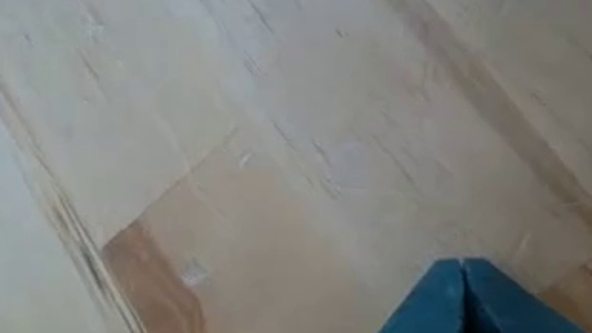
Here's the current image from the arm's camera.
Quick one: depth of the spot at pixel (381, 101)?
12.1 cm.
Give the depth of the spot at pixel (157, 318) relative to the camera.
13.6 cm.
What is the distance between the camera and the spot at pixel (415, 309)?
8.0 cm.
Can you tell how far the spot at pixel (101, 101) is from the camera?
14.9 cm.
